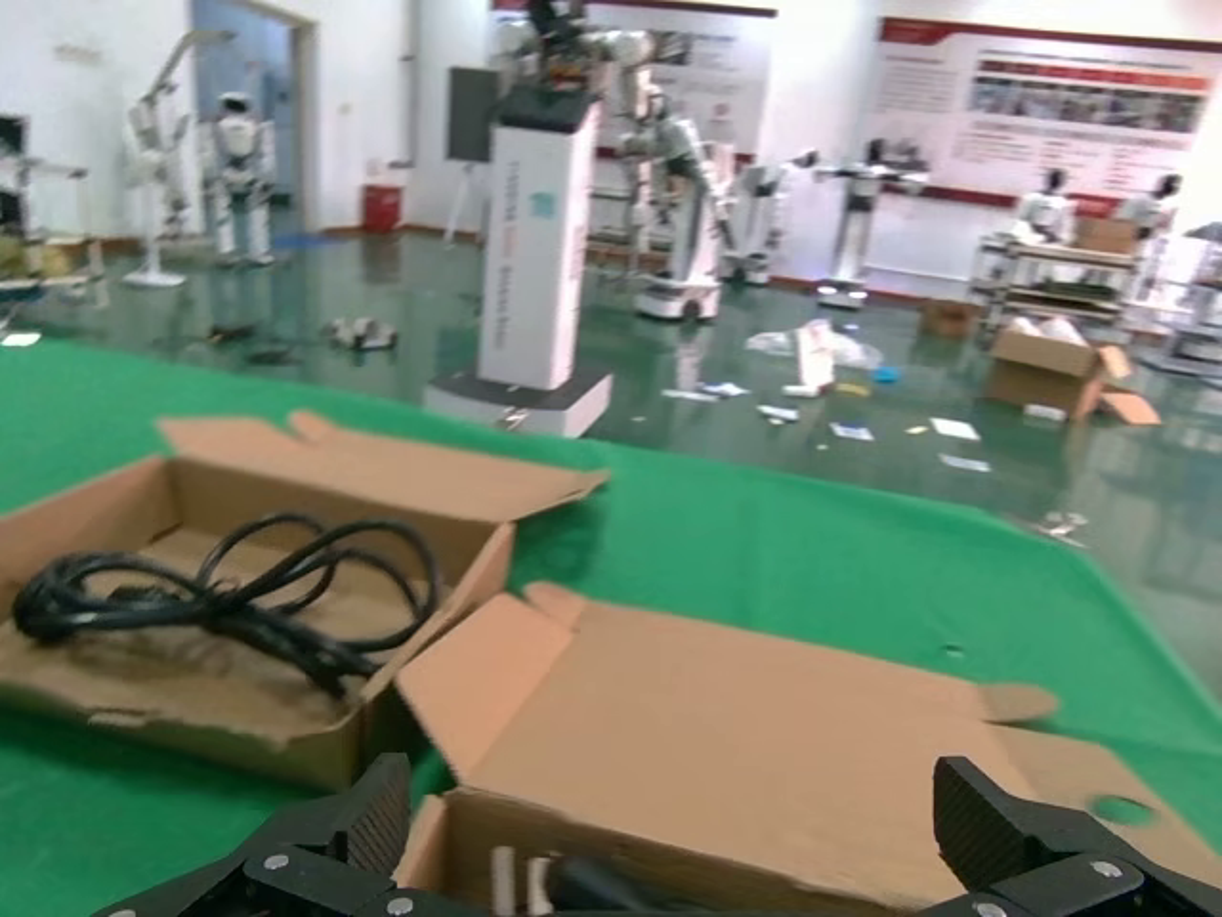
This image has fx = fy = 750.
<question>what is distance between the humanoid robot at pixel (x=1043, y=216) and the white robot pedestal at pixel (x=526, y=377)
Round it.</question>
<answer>524 centimeters</answer>
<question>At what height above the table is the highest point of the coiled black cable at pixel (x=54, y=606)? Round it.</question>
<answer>5 centimeters</answer>
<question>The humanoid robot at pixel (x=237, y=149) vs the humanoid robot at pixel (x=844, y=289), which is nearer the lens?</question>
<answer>the humanoid robot at pixel (x=237, y=149)</answer>
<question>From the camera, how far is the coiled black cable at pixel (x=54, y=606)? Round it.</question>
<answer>37 centimeters</answer>
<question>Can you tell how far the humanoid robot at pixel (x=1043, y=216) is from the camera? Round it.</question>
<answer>592 centimeters</answer>
